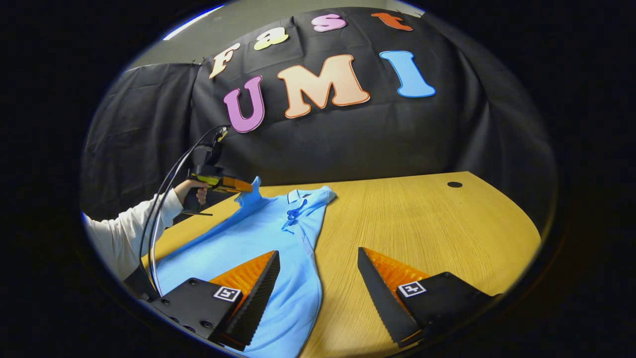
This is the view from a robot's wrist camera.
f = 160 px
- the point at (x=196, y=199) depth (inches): 12.0
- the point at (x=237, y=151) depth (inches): 30.5
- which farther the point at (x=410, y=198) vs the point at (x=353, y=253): point at (x=410, y=198)
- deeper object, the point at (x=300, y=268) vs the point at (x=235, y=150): point at (x=235, y=150)
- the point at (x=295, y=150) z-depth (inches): 26.6
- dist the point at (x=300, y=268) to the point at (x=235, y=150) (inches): 31.0
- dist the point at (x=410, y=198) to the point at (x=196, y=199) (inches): 22.0
